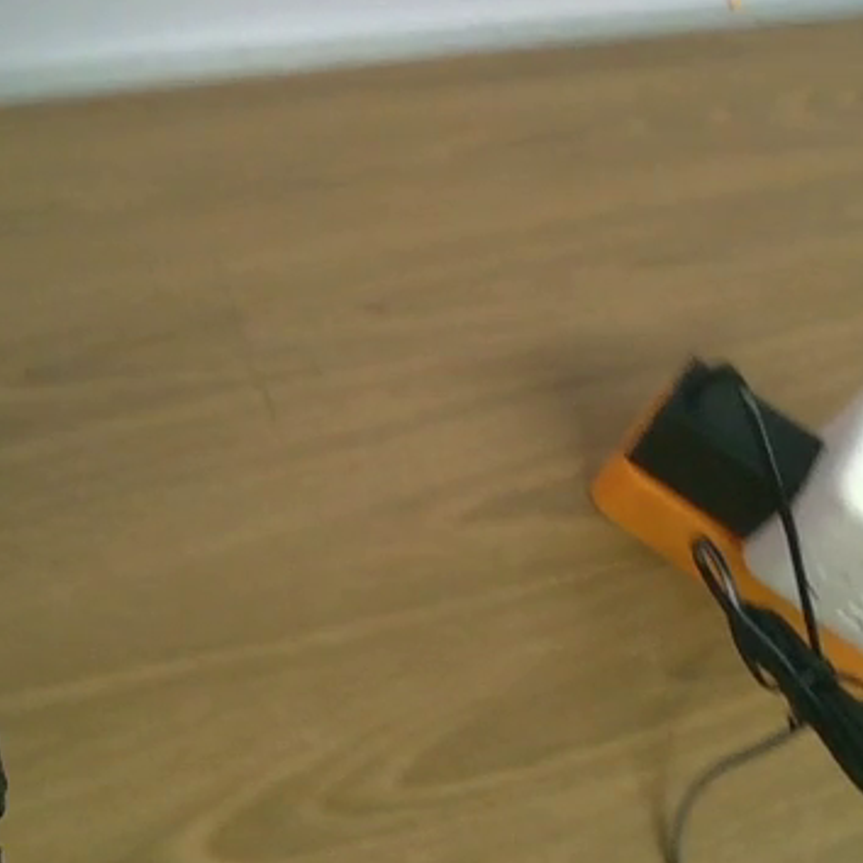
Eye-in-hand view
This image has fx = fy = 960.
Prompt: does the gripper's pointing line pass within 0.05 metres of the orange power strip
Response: no

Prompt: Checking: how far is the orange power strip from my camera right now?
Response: 0.323 metres

